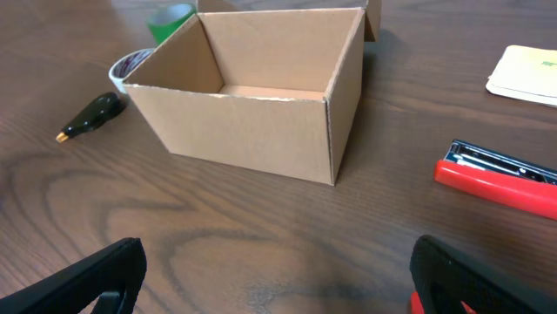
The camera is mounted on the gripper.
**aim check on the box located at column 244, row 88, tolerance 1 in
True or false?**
False

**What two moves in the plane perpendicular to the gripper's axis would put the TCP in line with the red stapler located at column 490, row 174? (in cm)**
16.3 to the right / 3.1 down

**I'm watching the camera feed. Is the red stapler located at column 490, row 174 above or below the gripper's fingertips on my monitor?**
Above

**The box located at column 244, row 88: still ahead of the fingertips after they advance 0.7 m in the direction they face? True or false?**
False

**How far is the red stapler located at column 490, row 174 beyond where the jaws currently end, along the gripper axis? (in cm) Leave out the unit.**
11.8

